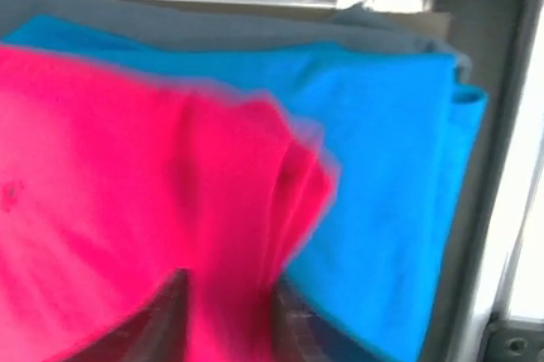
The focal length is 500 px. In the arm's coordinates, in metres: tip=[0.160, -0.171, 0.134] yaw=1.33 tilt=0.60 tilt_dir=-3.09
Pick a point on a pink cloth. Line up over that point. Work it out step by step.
Pink cloth: at (68, 181)
Where the gripper would land: (229, 277)
Gap right in the picture ≈ -0.070 m
Gap up in the picture ≈ 0.018 m
Picture right, in the arm's axes = (cos(yaw), sin(yaw)) = (cos(1.33), sin(1.33)) = (0.238, 0.971)
Picture up, in the arm's axes = (-sin(yaw), cos(yaw)) = (-0.971, 0.238)
Move = gap right × picture right + gap up × picture up = -0.070 × (0.238, 0.971) + 0.018 × (-0.971, 0.238) = (-0.034, -0.064) m
Goal = tip + move = (0.160, -0.171) + (-0.034, -0.064) = (0.126, -0.235) m
Distance to move = √((-0.034)² + (-0.064)²) = 0.072 m
Lined up already (within 0.02 m)? 0.072 ≥ 0.02, so no
